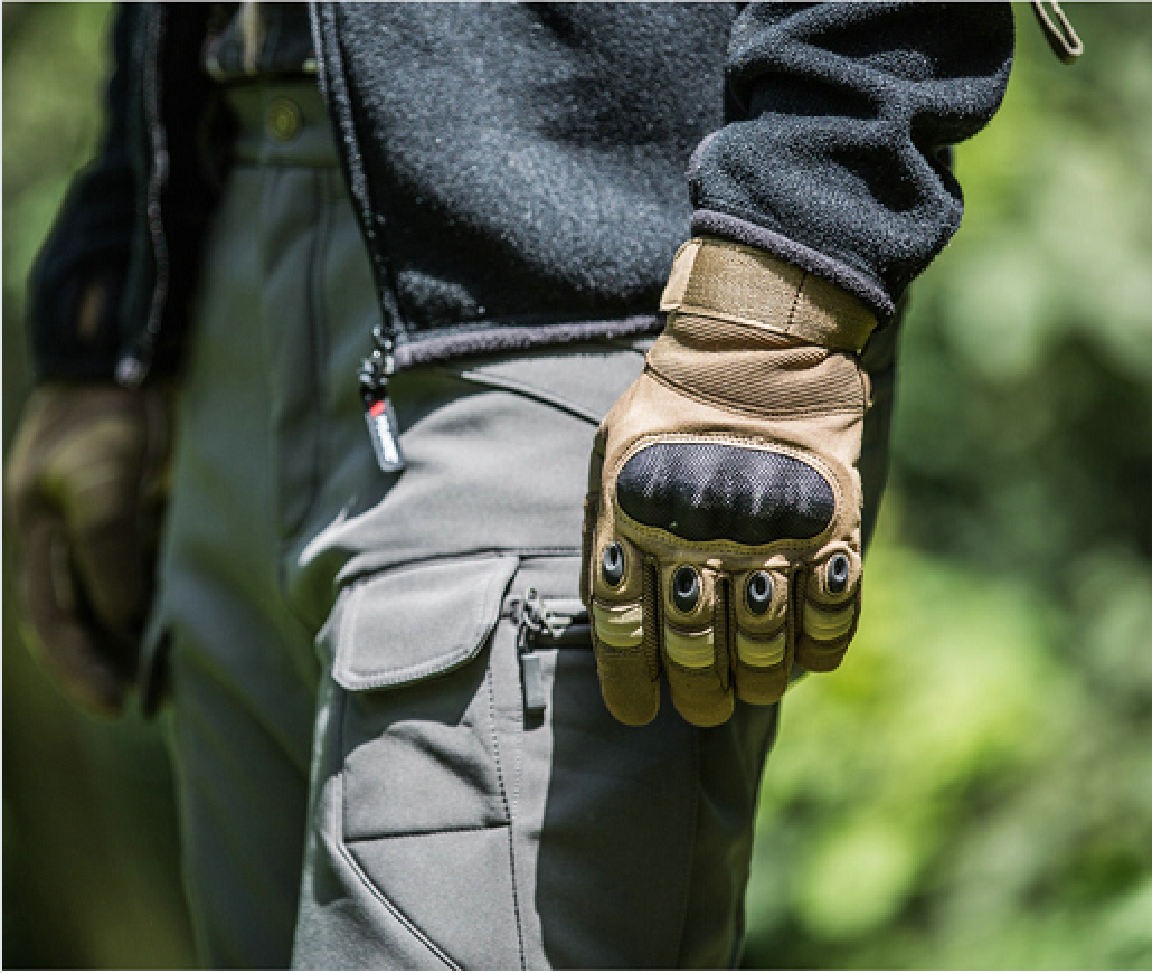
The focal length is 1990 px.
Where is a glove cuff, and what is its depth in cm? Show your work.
Location: (763, 294)
Endpoints: (672, 265), (873, 329)
Size in the image = sqrt((873 - 672)^2 + (329 - 265)^2) = 211 px
Actual size: about 8.0 cm
Depth = focal length * actual size / size in the image = 1990 * 8.0 / 211 = 75.5 cm
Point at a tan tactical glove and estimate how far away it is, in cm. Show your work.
Location: (730, 490)
Endpoints: (690, 719), (775, 258)
Size in the image = sqrt((775 - 690)^2 + (719 - 258)^2) = 469 px
Actual size: about 17.7 cm
Depth = focal length * actual size / size in the image = 1990 * 17.7 / 469 = 75.1 cm
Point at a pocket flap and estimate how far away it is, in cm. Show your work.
Location: (419, 620)
Endpoints: (332, 667), (517, 567)
Size in the image = sqrt((517 - 332)^2 + (667 - 567)^2) = 210 px
Actual size: about 8.7 cm
Depth = focal length * actual size / size in the image = 1990 * 8.7 / 210 = 82.4 cm
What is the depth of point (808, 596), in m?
0.756
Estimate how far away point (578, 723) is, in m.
0.805
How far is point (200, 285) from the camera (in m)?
1.040
